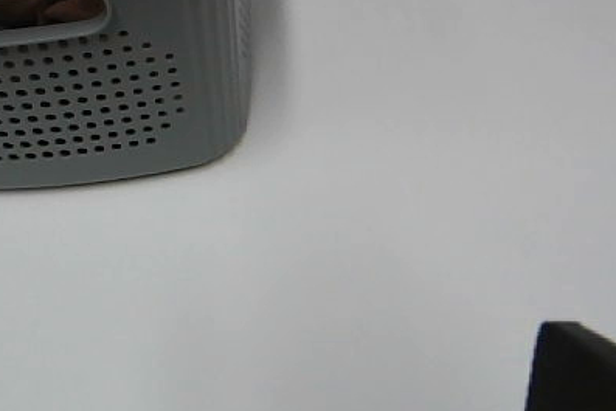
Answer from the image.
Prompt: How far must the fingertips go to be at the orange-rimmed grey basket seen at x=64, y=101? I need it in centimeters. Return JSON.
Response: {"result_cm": 32.2}

